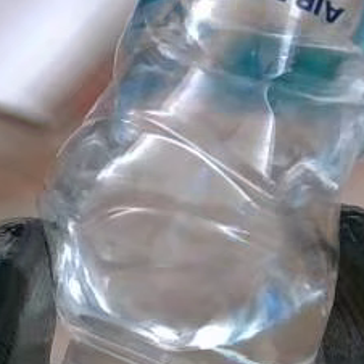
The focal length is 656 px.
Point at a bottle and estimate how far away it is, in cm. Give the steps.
Location: (266, 112)
Edge pixels: (101, 98), (341, 183)
Size in pixels = sqrt((341 - 101)^2 + (183 - 98)^2) = 255 px
Actual size: about 4.0 cm
Depth = focal length * actual size / size in pixels = 656 * 4.0 / 255 = 10.3 cm
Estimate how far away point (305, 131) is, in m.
0.095
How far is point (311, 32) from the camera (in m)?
0.098
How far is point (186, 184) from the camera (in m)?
0.093
